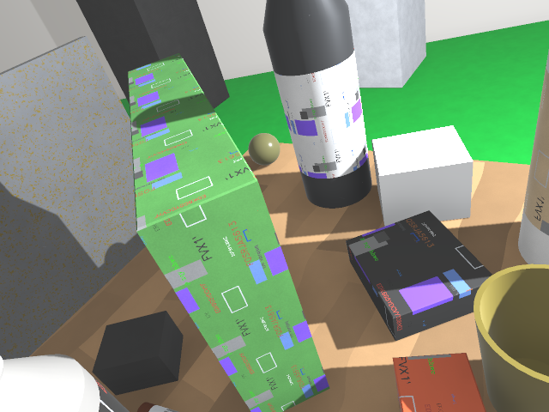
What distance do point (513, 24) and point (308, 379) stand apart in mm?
2889

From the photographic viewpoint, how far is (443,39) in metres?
2.555

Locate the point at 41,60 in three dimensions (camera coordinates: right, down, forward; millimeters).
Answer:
(-376, -235, 629)

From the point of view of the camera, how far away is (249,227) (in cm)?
17.6

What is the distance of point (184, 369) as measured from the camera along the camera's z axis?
12.31 inches

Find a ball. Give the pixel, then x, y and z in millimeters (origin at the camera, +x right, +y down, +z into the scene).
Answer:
(264,148), at (-13, -73, 501)

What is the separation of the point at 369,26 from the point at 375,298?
2.055 meters

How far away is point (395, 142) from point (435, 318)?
0.171 m

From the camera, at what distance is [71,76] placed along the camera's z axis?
2.200 ft

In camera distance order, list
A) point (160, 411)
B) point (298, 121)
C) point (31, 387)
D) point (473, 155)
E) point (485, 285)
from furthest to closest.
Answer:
point (473, 155)
point (298, 121)
point (160, 411)
point (485, 285)
point (31, 387)

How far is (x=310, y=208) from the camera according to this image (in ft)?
1.420

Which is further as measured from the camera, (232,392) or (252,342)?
(232,392)

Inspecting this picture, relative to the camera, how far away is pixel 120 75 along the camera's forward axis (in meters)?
2.536

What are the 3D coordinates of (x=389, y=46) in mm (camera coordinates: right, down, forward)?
(604, -839, 2052)

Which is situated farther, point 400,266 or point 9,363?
point 400,266

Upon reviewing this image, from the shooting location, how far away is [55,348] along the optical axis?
0.367m

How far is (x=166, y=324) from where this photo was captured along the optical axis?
1.028ft

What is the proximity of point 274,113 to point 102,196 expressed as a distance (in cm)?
170.0
